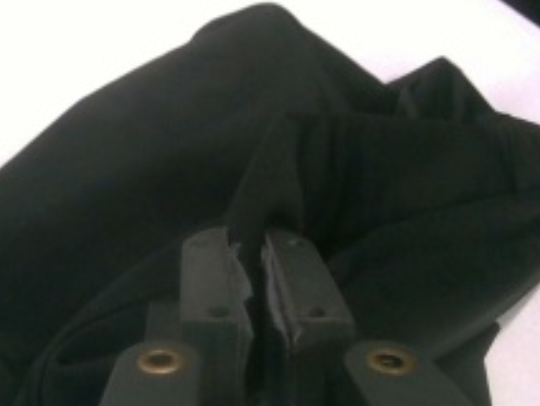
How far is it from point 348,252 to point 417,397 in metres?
0.131

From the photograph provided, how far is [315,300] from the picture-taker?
86 millimetres

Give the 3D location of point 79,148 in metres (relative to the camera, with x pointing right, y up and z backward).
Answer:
(-0.070, 0.020, -0.197)

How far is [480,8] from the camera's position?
0.501 meters

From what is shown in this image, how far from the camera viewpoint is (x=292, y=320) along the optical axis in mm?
81

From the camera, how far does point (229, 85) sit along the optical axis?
227 millimetres

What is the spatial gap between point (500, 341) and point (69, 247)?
0.606 ft

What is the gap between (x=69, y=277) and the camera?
0.570ft

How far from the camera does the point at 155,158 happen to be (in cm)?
19.9

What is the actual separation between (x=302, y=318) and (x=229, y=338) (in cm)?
1.1

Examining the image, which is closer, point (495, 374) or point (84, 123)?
point (84, 123)

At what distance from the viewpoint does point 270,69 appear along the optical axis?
23.6cm

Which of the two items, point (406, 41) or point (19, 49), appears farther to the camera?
point (406, 41)

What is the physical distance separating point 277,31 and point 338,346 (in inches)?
7.62

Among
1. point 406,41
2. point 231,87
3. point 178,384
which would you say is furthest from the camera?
point 406,41

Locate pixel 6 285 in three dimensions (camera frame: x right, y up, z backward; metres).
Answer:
(-0.085, -0.026, -0.166)

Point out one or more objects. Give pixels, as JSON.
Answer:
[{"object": "black cloth", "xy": [249, 153]}]

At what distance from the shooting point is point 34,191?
7.21 inches
